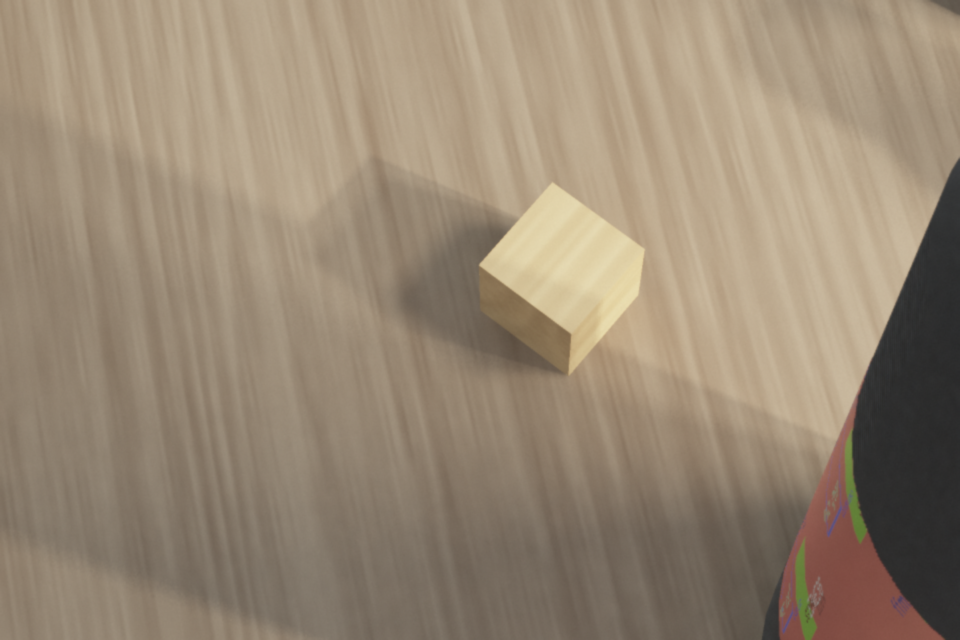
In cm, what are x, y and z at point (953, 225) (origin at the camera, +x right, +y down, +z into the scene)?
(6.9, -1.4, 32.4)

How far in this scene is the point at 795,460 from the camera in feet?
1.837

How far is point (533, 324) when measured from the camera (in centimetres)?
55.6

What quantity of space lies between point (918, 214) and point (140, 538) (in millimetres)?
219

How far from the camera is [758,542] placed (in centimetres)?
55.2

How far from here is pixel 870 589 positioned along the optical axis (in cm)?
40.3

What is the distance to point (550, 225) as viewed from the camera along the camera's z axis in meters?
0.553

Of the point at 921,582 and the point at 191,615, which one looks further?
the point at 191,615

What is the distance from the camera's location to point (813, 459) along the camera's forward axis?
22.04 inches

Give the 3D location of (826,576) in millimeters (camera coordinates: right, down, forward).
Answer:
(68, 50, 434)

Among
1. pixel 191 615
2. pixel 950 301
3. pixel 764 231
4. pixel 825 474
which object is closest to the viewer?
pixel 950 301

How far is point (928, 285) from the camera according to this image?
326mm

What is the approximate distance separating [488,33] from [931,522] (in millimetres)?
285

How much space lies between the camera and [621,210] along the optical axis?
0.587m

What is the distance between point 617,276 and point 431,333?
0.055 m

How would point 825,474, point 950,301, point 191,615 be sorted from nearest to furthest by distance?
point 950,301, point 825,474, point 191,615

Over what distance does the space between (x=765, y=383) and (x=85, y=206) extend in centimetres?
18.5

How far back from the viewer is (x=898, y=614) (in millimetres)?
395

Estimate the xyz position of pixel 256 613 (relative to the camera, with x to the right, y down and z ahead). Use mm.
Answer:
(-55, 72, 546)

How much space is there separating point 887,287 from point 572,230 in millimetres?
88

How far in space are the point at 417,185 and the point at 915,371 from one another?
269 millimetres

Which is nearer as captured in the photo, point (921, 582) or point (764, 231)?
point (921, 582)
